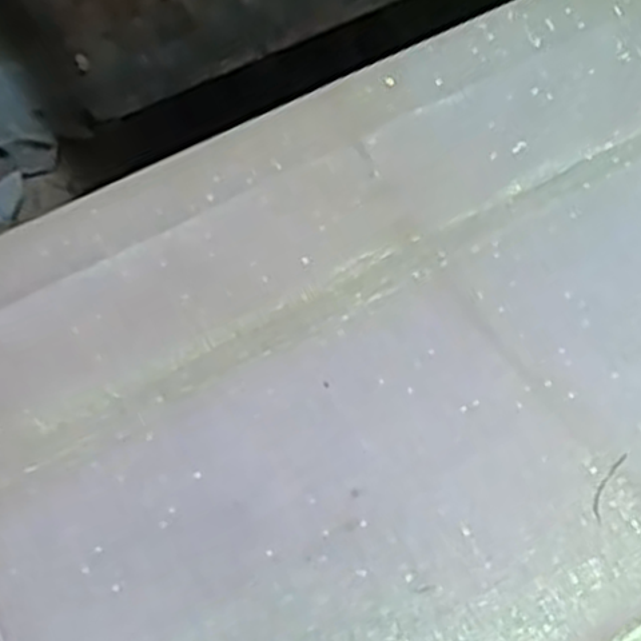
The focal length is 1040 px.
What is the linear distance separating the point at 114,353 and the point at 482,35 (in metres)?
0.339

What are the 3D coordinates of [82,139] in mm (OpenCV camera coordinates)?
(-352, -271, 1634)

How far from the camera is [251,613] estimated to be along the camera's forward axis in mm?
571

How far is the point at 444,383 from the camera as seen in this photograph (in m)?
0.623

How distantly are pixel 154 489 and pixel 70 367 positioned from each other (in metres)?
0.096

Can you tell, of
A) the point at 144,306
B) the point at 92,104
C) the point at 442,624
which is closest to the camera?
the point at 442,624

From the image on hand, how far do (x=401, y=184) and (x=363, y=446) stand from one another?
18.8cm

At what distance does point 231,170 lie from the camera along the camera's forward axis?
70.7 centimetres

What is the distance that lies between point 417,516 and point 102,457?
0.186 meters

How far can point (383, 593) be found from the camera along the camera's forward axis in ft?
1.849

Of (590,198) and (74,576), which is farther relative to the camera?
(590,198)

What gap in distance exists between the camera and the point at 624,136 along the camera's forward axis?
0.699 m

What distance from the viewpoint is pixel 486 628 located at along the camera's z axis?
545 mm

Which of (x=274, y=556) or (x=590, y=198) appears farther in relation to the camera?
(x=590, y=198)

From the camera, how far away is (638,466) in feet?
1.891

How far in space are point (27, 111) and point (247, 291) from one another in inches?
41.59

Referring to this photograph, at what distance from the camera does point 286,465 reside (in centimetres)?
60.9

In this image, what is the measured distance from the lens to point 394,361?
0.637m

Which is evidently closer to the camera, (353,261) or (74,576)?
(74,576)

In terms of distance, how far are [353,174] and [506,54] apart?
146mm

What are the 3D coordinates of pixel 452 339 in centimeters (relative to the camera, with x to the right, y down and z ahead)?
(8.1, 1.2, 64.1)

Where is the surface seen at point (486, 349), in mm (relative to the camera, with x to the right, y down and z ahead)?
(102, 18, 634)

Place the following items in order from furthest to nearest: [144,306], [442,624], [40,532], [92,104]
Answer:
[92,104], [144,306], [40,532], [442,624]
